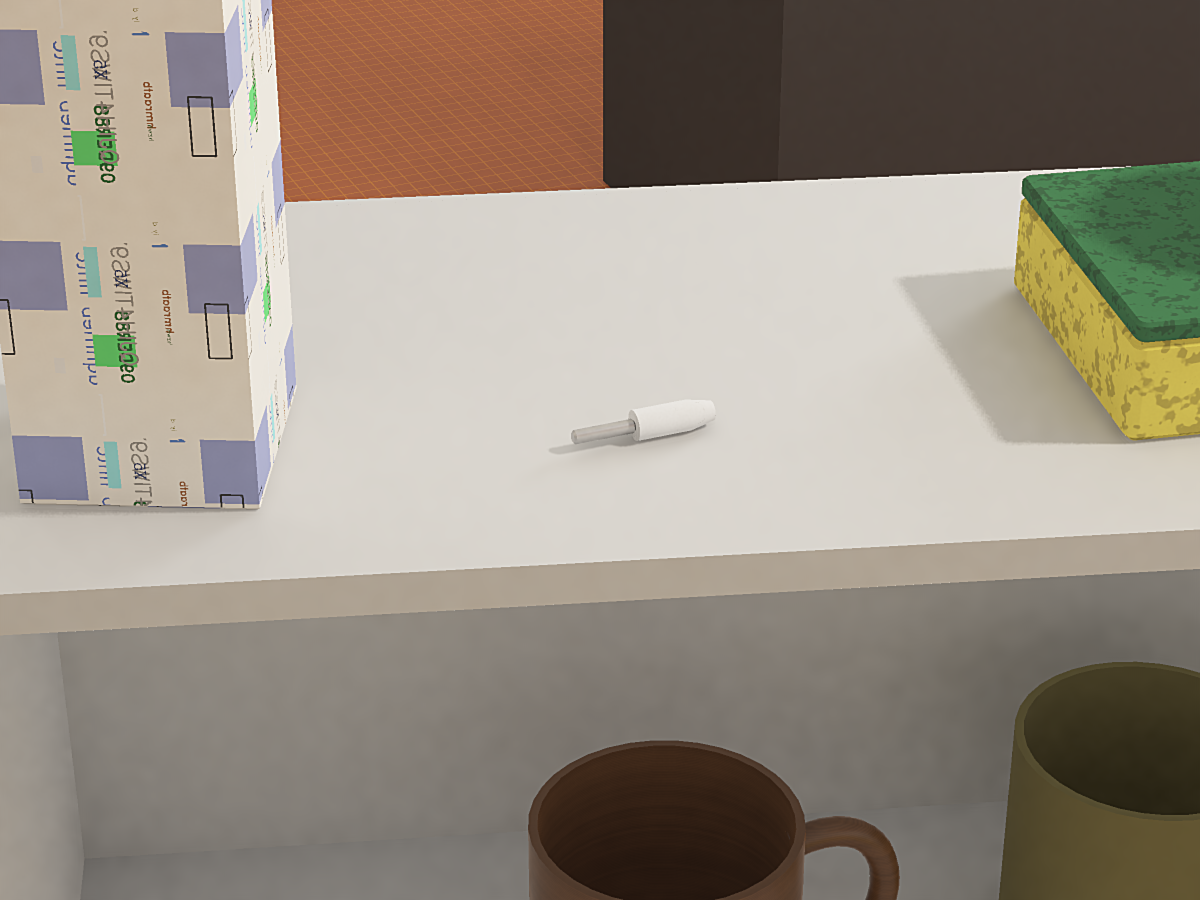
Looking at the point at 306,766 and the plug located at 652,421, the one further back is the point at 306,766.
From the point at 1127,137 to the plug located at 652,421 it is 2.796 m.
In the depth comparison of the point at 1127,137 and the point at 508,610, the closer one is the point at 508,610.
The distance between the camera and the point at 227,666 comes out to 0.956 m.
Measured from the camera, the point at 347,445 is 0.737 m away.
